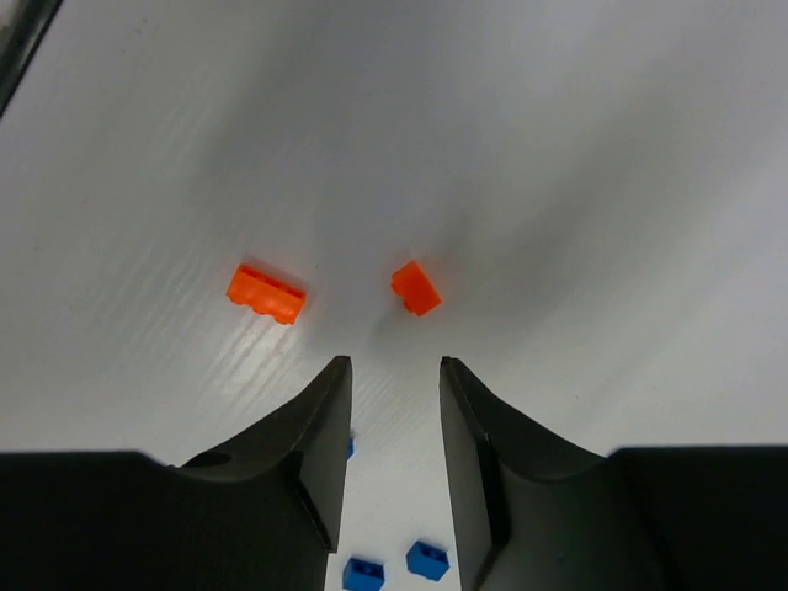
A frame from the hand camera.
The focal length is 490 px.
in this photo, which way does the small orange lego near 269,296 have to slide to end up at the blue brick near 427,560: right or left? right
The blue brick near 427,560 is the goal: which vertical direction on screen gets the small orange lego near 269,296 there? down
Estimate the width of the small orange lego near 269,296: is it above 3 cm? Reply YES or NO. NO
